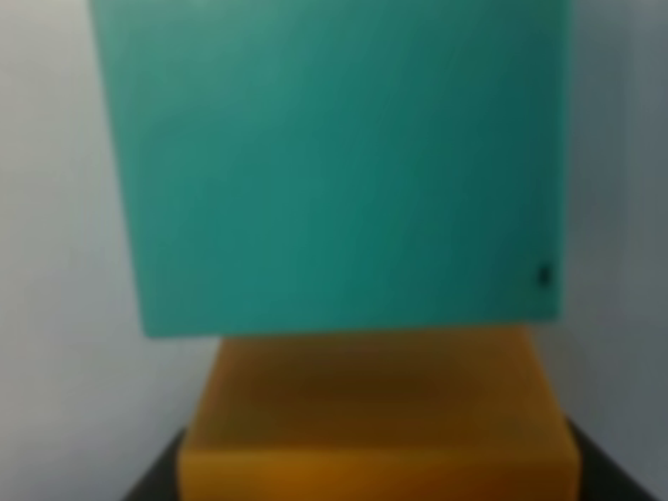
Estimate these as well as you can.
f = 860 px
how far away is point column 626, row 358 from the camera in this shot
Answer: 123 mm
Guess how far point column 117, row 236 is from the lens.
Answer: 119 mm
Range to point column 91, row 450?
Answer: 108 mm
how far point column 91, row 450 from point column 626, row 358
Answer: 74 mm
Estimate the distance between the camera and point column 57, row 395.
Answer: 126 mm
